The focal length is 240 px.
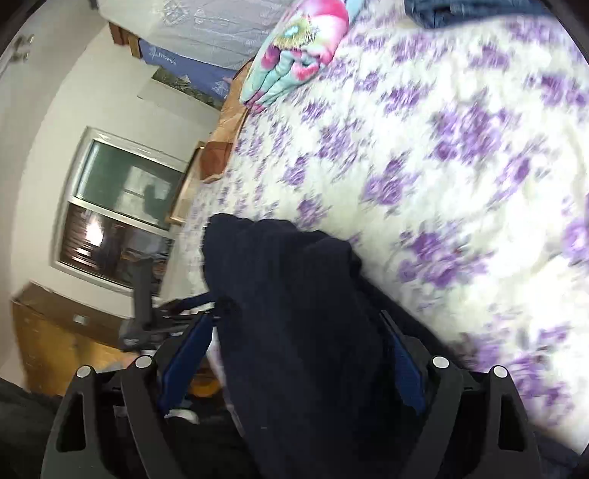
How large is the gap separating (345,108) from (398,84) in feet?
0.27

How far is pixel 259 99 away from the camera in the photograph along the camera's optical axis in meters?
0.58

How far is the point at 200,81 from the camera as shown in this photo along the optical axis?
1294mm

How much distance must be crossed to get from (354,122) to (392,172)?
0.318ft

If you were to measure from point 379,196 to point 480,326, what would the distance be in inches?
4.80

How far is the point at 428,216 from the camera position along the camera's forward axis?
131mm

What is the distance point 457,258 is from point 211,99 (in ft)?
6.33

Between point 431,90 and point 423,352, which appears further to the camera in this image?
point 431,90

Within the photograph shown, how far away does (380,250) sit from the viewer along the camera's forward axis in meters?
0.16

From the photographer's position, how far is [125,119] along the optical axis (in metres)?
1.24

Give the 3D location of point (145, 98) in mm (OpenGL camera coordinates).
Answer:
(-1106, 1074, -1258)

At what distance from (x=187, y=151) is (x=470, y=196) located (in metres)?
1.86

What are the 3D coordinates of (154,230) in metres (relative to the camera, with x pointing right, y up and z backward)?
(-1.152, 0.088, -1.690)

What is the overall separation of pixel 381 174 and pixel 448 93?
97 mm

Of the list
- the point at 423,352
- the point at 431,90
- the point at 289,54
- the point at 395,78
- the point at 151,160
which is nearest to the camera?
the point at 423,352

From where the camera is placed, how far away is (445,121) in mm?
133

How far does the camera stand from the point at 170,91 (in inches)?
52.45

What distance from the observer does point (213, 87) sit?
137.1cm

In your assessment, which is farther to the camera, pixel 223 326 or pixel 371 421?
pixel 223 326

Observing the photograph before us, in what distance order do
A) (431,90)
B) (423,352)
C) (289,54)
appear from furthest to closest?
(289,54), (431,90), (423,352)

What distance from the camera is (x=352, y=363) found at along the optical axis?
0.11m

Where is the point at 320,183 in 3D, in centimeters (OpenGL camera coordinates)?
(2.8, 6.2, -25.2)
